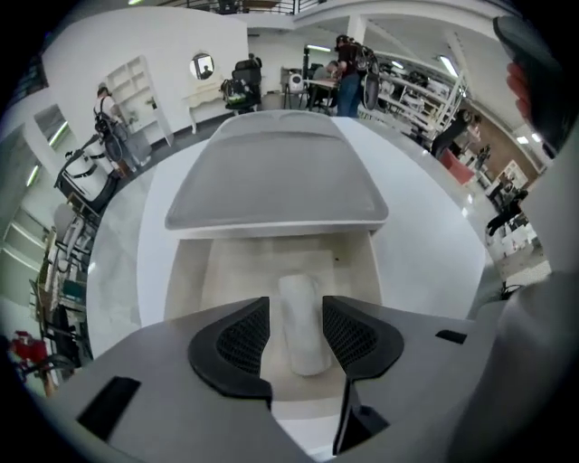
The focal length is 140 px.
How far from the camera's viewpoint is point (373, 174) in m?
0.25

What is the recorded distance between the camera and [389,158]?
0.29 metres

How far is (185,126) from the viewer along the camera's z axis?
1.91 meters

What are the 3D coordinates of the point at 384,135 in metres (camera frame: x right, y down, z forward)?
(0.325, -0.345, 0.379)

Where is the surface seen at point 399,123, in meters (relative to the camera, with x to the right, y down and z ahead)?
(2.097, -2.132, 1.876)

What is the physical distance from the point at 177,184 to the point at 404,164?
21.93 inches

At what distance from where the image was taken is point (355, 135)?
1.141 ft

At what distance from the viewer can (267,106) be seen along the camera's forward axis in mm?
2659

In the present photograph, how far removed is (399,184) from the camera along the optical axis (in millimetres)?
244

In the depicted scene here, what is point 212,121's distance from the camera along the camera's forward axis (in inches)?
84.41

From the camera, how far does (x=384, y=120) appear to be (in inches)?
71.50

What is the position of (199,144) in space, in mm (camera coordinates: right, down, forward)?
(-274, -253, 313)

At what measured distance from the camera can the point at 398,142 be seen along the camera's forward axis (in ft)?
1.20
